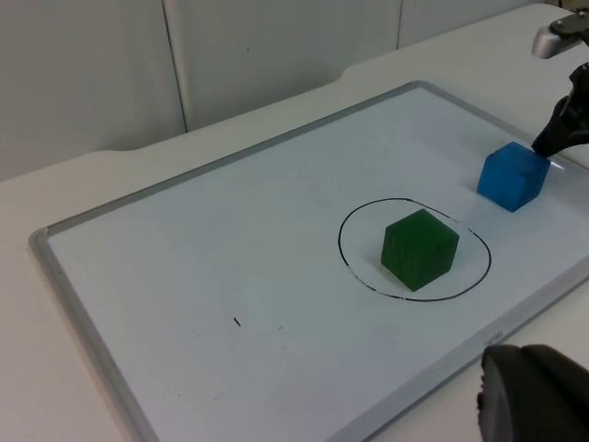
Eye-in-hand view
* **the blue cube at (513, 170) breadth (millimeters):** 69
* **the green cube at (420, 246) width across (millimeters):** 69
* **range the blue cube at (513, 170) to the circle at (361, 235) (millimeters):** 170
